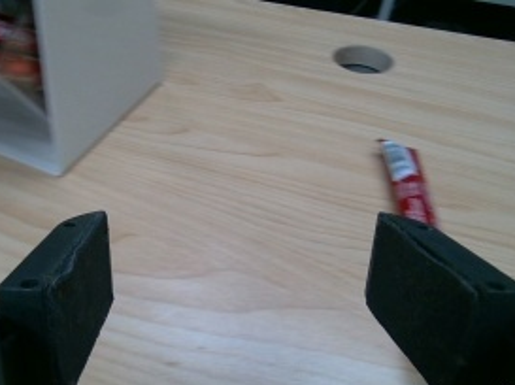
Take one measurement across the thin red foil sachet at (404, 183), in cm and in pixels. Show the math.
Real size ≈ 1.8 cm
Endpoints: (393, 187), (424, 178)
Size in pixels = √((424 − 393)² + (187 − 178)²) = 32 px
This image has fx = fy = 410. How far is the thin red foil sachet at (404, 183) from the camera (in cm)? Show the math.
Depth = focal length × real size / size in pixels = 410 × 1.8 / 32 = 23.1 cm
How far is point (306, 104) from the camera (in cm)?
30.0
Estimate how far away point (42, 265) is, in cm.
7.6
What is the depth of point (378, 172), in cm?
25.1
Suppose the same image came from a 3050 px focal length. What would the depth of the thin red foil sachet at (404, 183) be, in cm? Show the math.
Depth = focal length × real size / size in pixels = 3050 × 1.8 / 32 = 171.6 cm
